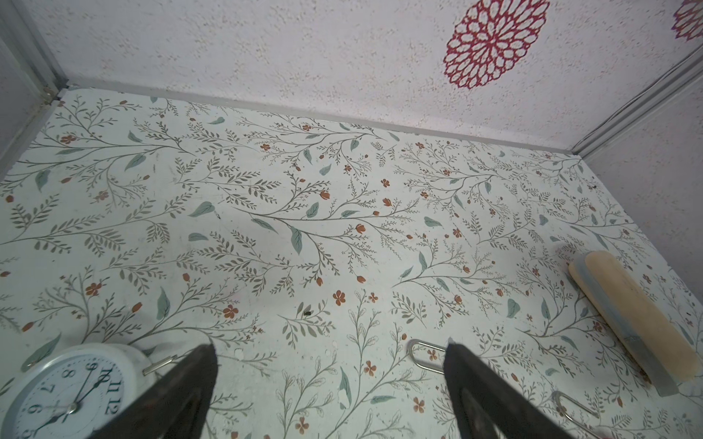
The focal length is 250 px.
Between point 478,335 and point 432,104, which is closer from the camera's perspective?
point 478,335

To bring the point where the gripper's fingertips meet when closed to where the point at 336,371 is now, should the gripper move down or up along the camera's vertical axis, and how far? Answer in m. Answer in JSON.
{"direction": "down", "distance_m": 0.106}

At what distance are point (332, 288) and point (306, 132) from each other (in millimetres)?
272

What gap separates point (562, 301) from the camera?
0.389 m

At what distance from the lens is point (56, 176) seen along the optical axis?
305 mm

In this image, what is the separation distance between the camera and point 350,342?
285 mm

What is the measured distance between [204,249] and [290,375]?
16.9 centimetres

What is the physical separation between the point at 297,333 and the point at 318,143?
0.298 m

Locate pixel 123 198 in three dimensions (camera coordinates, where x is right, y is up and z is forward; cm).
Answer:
(-26.0, 2.2, 31.0)

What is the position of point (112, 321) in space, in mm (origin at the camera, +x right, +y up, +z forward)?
(-215, -98, 244)

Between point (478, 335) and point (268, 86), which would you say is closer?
point (478, 335)

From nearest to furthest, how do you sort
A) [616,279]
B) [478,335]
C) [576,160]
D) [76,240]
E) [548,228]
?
[76,240] → [478,335] → [616,279] → [548,228] → [576,160]

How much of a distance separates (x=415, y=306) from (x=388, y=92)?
1.312 feet

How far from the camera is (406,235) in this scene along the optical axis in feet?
1.260

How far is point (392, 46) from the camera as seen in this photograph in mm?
439

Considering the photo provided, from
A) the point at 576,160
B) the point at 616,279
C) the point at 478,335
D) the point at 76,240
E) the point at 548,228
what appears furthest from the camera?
the point at 576,160

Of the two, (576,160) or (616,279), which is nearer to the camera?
(616,279)

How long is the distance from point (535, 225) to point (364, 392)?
0.442m

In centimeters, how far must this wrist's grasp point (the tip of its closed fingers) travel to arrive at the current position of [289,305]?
20.7

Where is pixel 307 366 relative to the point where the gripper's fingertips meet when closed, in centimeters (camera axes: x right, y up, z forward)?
(-2.4, -9.9, 16.9)

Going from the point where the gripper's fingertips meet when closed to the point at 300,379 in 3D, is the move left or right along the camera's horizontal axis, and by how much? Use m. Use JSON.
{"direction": "left", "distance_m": 0.030}

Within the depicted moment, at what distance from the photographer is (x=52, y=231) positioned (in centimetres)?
27.3

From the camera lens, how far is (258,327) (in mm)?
271

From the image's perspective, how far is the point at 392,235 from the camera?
37.8cm

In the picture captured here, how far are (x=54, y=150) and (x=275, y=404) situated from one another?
40.7cm

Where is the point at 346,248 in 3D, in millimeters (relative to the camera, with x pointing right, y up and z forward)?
(23, -41, 348)

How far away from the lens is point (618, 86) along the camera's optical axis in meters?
0.558
